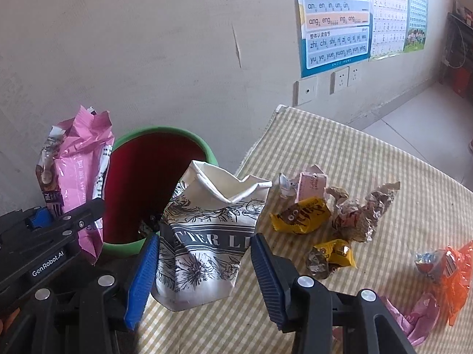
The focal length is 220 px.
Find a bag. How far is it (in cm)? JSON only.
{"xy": [213, 210], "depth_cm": 12.7}
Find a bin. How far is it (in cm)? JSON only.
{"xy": [148, 161], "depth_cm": 45.2}
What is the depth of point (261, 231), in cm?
27.1
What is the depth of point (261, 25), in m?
0.405
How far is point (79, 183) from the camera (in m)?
0.172
